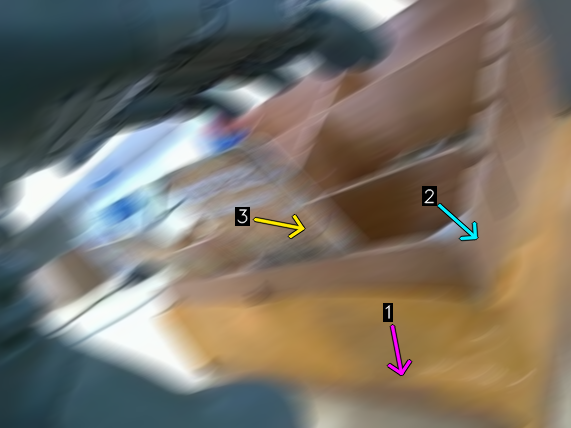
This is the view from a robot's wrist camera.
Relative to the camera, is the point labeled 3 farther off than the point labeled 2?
yes
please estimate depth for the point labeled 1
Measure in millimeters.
approx. 146 mm
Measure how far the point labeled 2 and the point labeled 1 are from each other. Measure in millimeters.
approx. 69 mm
